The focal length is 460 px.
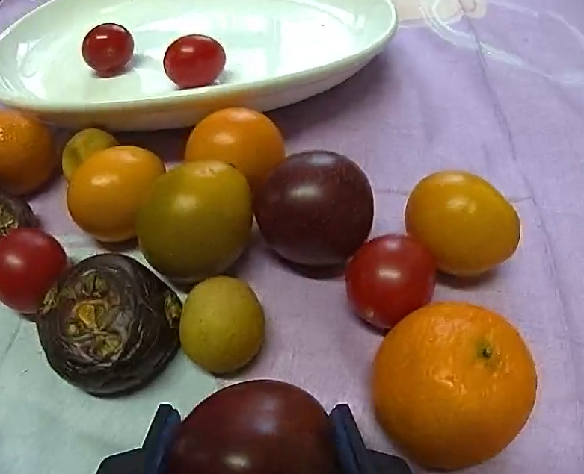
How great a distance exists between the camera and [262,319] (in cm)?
13.1

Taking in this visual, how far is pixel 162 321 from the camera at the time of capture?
12.8 cm

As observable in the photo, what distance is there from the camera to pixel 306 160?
148 mm

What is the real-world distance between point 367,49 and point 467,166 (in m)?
0.071

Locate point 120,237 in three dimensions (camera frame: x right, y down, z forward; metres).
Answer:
(-0.061, -0.001, 0.158)

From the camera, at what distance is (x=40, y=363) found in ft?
0.438

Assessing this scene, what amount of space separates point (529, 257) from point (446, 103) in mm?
106

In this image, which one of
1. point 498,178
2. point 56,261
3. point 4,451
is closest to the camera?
point 4,451

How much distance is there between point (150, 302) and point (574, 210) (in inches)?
7.17

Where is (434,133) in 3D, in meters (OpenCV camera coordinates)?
(0.071, -0.053, 0.218)

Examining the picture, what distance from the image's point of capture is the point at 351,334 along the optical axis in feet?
0.471

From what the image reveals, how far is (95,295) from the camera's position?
0.125 metres

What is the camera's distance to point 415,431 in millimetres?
100

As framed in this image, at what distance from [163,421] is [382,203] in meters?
0.122

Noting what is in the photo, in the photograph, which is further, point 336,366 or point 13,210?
point 13,210

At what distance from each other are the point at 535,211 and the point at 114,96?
0.215 m

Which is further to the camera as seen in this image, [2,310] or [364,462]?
[2,310]

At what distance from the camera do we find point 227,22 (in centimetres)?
29.2

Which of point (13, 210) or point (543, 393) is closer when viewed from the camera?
point (543, 393)

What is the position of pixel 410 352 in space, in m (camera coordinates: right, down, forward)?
(0.029, 0.028, 0.108)

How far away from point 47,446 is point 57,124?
0.452ft

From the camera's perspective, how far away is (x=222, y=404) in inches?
3.90

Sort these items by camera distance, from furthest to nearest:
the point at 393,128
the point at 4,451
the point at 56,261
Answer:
the point at 393,128, the point at 56,261, the point at 4,451
